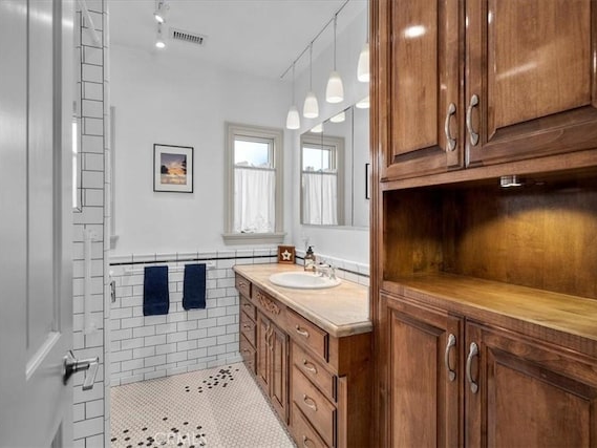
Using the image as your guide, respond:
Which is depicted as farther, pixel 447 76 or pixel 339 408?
pixel 339 408

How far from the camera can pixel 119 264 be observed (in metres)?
2.67

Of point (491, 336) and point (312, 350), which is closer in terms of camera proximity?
point (491, 336)

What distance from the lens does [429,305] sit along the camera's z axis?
1.13 m

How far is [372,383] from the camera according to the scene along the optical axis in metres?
1.40

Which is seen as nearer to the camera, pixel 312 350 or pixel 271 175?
pixel 312 350

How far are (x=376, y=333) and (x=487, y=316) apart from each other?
531 millimetres

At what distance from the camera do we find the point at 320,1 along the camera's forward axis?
7.03ft

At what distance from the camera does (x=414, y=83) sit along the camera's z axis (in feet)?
3.94

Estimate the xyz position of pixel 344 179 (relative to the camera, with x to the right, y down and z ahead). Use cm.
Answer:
(35, -33, 245)

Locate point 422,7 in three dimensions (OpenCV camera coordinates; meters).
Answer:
(0.44, -0.78, 1.16)

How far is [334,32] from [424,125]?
5.65ft

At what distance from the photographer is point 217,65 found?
2.99 meters

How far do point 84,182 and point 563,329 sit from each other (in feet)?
6.12

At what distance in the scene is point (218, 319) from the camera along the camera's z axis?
304cm

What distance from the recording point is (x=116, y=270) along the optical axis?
2.66 m

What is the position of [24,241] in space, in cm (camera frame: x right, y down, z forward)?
(-45, 3, 52)

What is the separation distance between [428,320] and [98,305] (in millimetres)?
1496

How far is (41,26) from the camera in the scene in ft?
2.02

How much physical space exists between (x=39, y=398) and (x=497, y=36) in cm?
139

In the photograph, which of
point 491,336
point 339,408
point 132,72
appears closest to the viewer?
point 491,336

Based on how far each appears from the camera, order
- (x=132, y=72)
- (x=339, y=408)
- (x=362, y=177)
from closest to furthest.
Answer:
(x=339, y=408)
(x=362, y=177)
(x=132, y=72)

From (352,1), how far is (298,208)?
1731 mm
